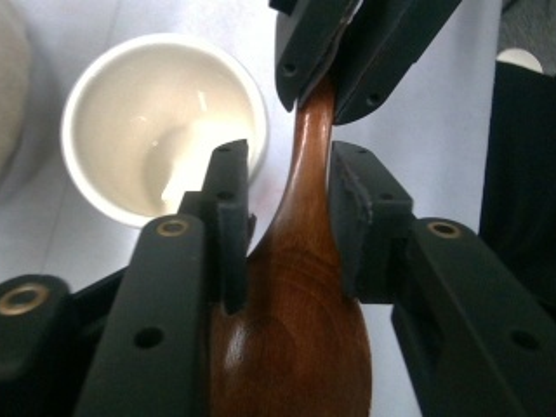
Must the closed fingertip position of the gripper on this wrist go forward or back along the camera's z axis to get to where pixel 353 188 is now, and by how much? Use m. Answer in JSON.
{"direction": "back", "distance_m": 0.024}

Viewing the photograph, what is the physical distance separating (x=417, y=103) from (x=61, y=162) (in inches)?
7.15

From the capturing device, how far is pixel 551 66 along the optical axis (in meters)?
0.888

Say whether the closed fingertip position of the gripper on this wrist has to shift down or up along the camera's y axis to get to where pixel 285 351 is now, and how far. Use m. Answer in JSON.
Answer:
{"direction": "down", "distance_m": 0.036}

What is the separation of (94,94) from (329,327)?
0.331 feet

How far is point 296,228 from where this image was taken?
3.43 inches

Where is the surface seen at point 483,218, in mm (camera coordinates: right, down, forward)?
(144, 7, 270)

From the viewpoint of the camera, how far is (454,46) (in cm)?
20.2

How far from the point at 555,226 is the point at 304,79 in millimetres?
254

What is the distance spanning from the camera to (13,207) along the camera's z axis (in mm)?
176

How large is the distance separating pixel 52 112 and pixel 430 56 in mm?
196

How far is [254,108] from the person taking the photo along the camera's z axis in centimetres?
11.8

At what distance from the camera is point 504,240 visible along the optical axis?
0.268 m

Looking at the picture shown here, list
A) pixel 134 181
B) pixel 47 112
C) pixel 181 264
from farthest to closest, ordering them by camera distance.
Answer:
1. pixel 47 112
2. pixel 134 181
3. pixel 181 264

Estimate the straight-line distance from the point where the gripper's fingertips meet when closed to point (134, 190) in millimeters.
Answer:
58

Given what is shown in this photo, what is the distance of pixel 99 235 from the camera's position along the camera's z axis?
0.177m

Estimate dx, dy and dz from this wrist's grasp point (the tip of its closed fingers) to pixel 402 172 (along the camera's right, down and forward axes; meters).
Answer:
(0.061, -0.013, 0.082)

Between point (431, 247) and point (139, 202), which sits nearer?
point (431, 247)

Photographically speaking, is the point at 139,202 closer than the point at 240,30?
Yes

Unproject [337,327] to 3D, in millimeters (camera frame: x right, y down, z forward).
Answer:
(13, 26, 84)

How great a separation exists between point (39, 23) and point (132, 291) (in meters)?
0.200

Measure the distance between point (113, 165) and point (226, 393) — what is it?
0.085 m

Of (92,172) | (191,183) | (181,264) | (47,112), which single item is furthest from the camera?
(47,112)

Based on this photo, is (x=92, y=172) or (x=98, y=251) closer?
(x=92, y=172)

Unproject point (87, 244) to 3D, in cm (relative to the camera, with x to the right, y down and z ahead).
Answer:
(-9.1, 1.7, 17.6)

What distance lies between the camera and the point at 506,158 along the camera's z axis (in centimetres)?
27.4

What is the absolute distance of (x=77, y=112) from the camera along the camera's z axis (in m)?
0.115
